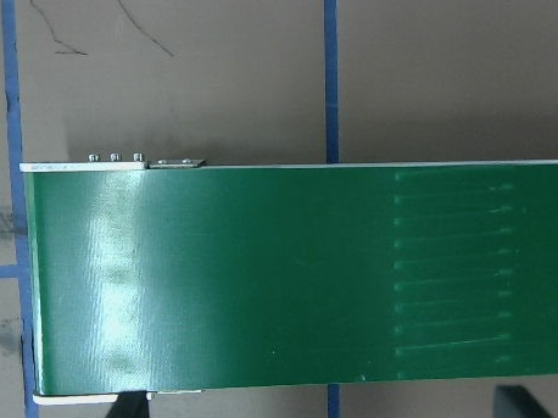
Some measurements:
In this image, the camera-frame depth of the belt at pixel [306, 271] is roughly 38.1 centimeters.
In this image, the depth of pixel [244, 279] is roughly 37.9 centimeters.
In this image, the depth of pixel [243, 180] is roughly 37.2 centimeters.
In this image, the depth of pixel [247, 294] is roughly 38.0 centimeters.
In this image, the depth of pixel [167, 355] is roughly 37.9 centimeters.
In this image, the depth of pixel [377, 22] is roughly 43.4 centimeters.
